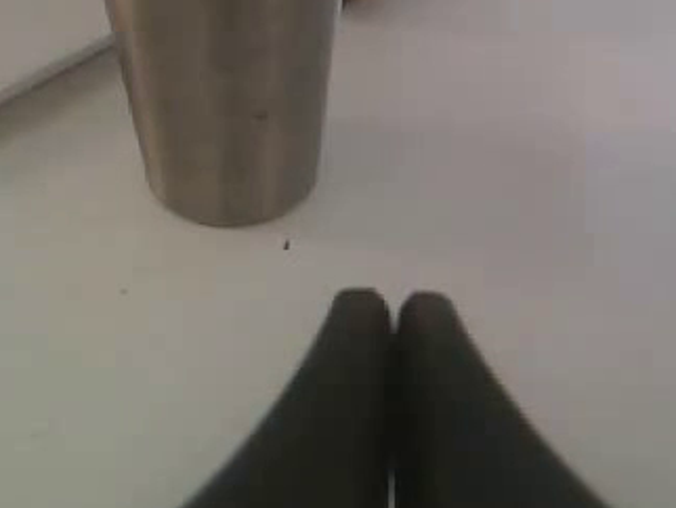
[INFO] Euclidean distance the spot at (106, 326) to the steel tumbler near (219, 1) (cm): 10.8
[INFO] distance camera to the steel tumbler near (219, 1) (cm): 27.1
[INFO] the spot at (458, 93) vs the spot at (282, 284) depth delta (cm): 7.6
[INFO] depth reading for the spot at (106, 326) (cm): 32.0
